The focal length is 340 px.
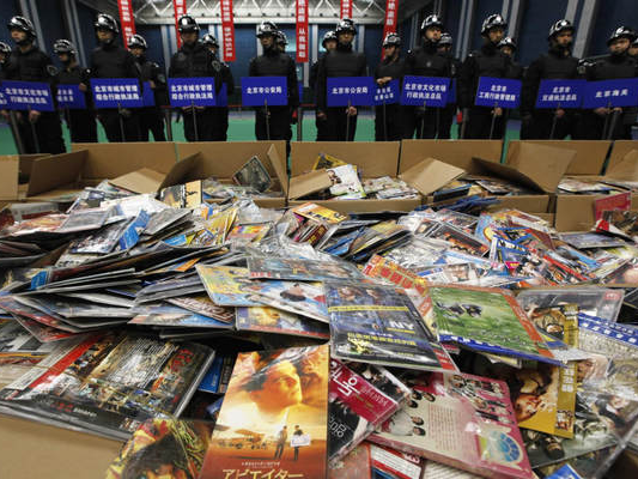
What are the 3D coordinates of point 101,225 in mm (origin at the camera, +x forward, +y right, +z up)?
(1207, -790, 50)

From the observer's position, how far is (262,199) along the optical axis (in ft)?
5.55

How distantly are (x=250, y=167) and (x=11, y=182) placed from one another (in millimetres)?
1127

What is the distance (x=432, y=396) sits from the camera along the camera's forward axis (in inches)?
28.3

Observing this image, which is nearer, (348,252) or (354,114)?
(348,252)

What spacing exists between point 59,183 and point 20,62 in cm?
254

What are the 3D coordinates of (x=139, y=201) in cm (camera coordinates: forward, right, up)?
(146, -79, 17)

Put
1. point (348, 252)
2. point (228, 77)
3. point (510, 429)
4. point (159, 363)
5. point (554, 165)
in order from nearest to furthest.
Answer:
point (510, 429) → point (159, 363) → point (348, 252) → point (554, 165) → point (228, 77)

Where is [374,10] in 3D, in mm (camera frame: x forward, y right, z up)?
(12135, 1971, 8241)

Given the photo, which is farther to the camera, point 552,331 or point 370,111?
point 370,111

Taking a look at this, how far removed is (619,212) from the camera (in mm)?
1602

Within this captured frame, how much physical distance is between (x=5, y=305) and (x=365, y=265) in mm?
1032

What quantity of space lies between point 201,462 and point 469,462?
0.47 metres

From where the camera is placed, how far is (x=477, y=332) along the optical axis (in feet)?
2.61

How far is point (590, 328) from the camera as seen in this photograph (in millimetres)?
875

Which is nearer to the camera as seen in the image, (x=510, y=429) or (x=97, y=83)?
(x=510, y=429)

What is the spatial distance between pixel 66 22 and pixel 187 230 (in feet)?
40.2

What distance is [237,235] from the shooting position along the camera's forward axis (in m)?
1.34

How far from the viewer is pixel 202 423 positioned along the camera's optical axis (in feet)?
2.17

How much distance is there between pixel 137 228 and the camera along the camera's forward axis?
1.17 meters

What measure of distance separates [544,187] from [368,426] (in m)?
1.71

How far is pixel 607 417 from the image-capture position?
68 centimetres

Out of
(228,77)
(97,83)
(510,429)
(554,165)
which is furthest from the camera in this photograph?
(228,77)
